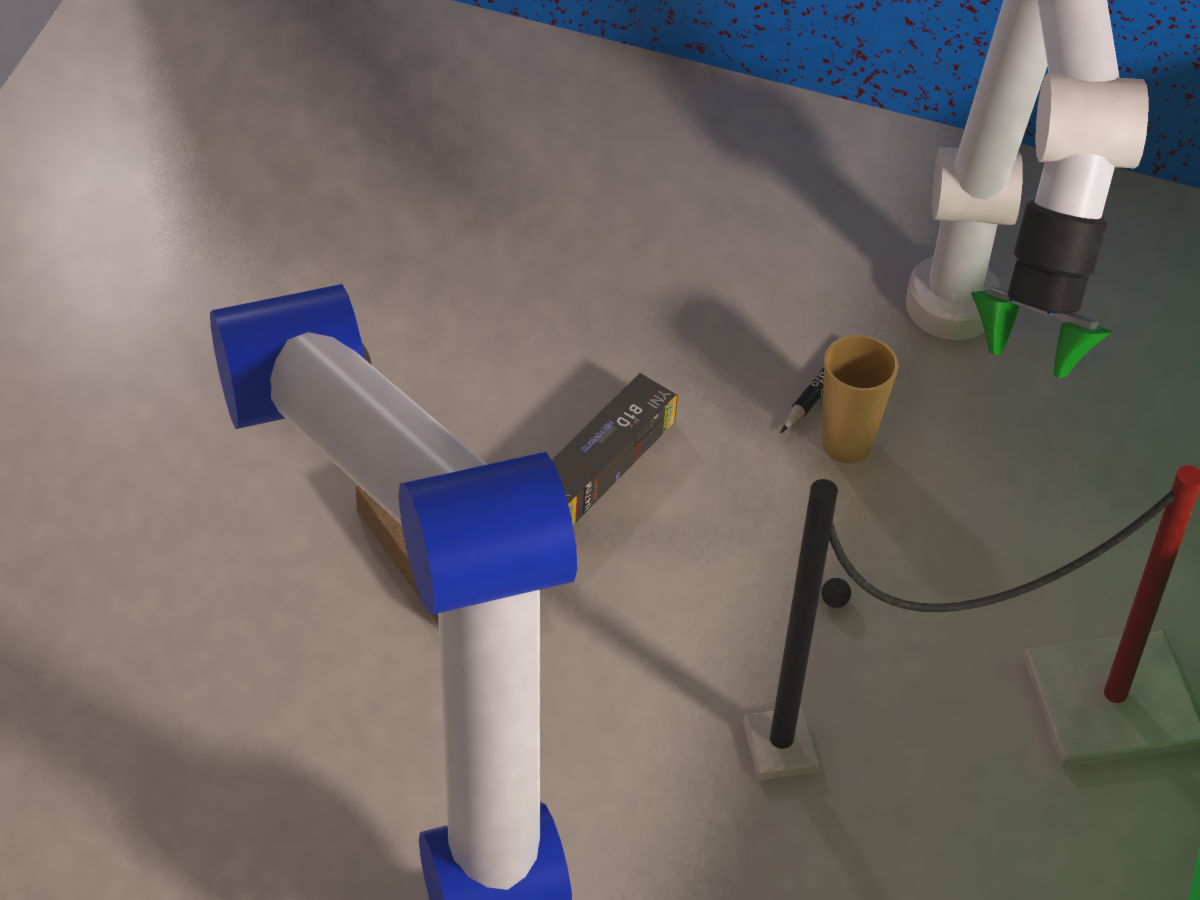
How far away from the viewer does the ball @ column 836, row 592 sit?
Options: 2.3 metres | 3.5 metres
2.3 metres
How far is the cup @ column 855, row 395 from me, looking through this camera?
Options: 1.4 metres | 2.3 metres
2.3 metres
How distant is point column 1037, row 555 from the cup @ column 855, row 395 in metres? Round it.
0.2 metres
Does the gap between the lens and point column 374, row 534 exceed 1 metre?
Options: No | Yes
Yes
For this image, determine the depth of the box @ column 614, row 442.
Options: 5.1 metres | 2.4 metres
2.4 metres
From the camera, how far is point column 793, row 614?
Options: 1.2 metres | 2.1 metres | 0.7 metres | 0.4 metres
2.1 metres
What is the distance between the camera and point column 259, row 429?
Options: 1.6 metres | 2.4 metres
2.4 metres
